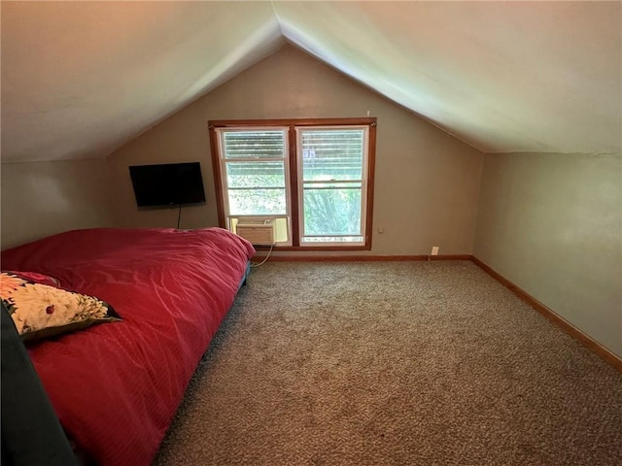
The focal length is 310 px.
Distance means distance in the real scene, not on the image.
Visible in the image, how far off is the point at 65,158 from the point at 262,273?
2.27m

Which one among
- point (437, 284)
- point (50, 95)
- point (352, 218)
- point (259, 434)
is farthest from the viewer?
point (352, 218)

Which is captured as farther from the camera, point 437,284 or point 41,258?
point 437,284

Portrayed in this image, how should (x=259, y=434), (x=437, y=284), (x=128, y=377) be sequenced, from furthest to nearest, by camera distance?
(x=437, y=284)
(x=259, y=434)
(x=128, y=377)

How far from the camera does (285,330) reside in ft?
7.88

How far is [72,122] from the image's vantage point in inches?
93.5

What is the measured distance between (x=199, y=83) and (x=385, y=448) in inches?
124

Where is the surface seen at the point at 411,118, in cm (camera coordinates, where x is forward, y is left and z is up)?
(346, -111, 125)

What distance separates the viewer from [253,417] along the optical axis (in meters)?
1.62

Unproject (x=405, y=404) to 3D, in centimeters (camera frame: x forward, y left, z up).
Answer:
(169, -51, -92)

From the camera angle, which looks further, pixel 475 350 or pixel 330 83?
pixel 330 83

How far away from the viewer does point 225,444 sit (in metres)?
1.48

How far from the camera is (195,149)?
3.62 m

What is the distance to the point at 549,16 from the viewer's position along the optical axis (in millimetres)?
998

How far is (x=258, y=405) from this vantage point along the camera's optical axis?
66.9 inches

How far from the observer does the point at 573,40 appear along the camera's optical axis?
1051mm

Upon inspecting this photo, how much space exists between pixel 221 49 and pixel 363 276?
97.4 inches

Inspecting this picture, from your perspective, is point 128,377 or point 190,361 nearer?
point 128,377

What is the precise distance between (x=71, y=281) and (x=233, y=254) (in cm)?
117

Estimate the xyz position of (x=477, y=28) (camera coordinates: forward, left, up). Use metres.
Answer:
(1.24, -0.66, 0.80)

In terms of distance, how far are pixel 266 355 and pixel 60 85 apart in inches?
80.9

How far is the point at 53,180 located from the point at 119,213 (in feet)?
2.98

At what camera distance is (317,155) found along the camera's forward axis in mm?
3654
